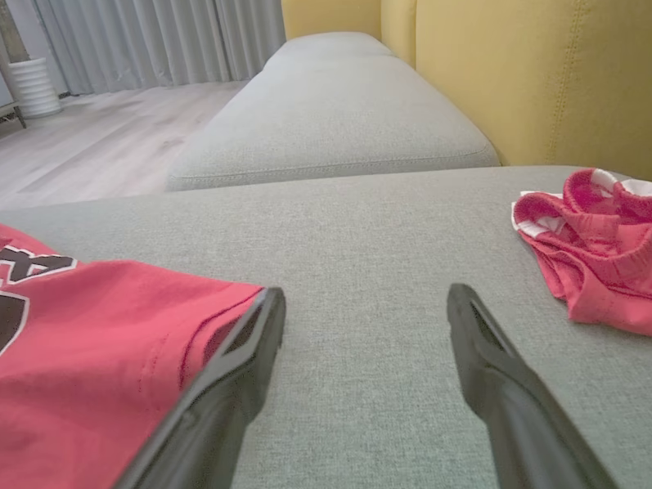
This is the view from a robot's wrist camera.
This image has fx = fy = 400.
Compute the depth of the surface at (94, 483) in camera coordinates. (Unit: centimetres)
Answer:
16.9 cm
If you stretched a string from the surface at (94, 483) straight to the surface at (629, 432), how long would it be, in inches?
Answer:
9.4 in
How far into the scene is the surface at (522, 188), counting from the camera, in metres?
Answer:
0.393 m
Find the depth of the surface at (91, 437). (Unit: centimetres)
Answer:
18.2 cm
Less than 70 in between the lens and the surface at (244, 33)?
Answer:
No
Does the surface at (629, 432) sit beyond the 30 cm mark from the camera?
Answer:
No
